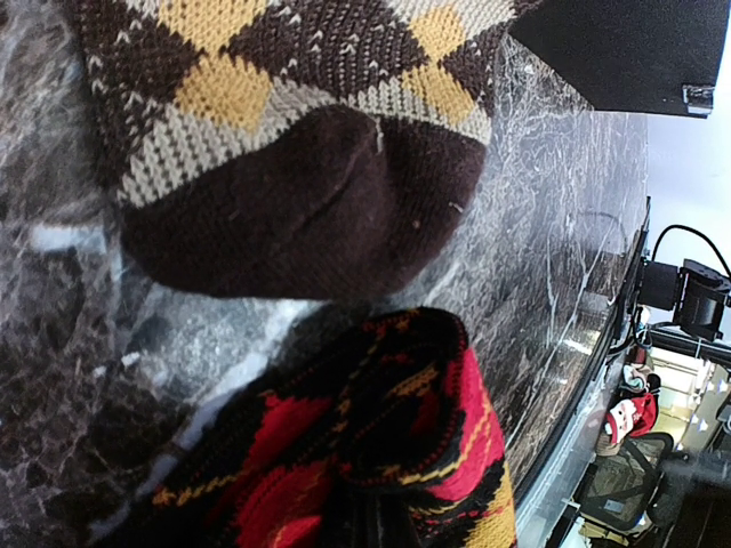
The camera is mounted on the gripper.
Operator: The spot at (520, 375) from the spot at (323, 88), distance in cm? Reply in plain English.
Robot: Approximately 16.5 cm.
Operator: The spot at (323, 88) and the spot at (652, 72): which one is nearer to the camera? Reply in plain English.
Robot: The spot at (323, 88) is nearer the lens.
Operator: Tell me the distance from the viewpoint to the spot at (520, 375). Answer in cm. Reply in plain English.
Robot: The depth is 17.6 cm.
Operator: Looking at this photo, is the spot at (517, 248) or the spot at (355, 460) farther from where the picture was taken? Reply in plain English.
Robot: The spot at (517, 248) is more distant.
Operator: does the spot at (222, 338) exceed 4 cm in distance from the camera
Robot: Yes
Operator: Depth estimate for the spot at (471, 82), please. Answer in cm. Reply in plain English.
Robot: 7.5 cm from the camera.
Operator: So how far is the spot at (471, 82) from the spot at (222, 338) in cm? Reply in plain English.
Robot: The distance is about 7.2 cm.
